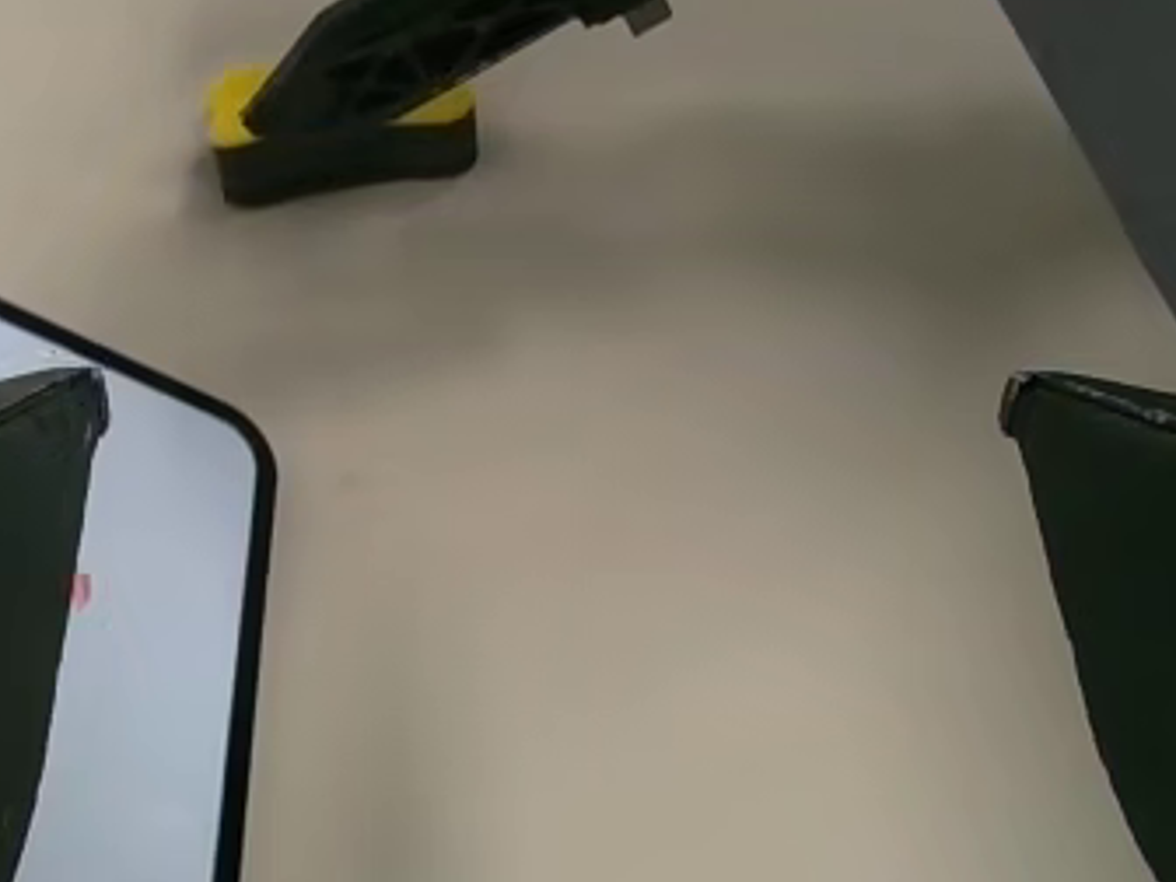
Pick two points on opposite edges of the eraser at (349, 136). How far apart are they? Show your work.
True size ≈ 6.5 cm
Edge pixels: (208, 136), (474, 136)
Size in the image = 474 - 208 = 266 px
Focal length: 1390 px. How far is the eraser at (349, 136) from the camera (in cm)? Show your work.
Depth = focal length · true size / size in the image = 1390 · 6.5 / 266 = 34.0 cm
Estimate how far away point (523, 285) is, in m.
0.32
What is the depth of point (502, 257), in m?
0.33
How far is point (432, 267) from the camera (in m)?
0.33
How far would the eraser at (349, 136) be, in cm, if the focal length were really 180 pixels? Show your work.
Depth = focal length · true size / size in the image = 180 · 6.5 / 266 = 4.4 cm
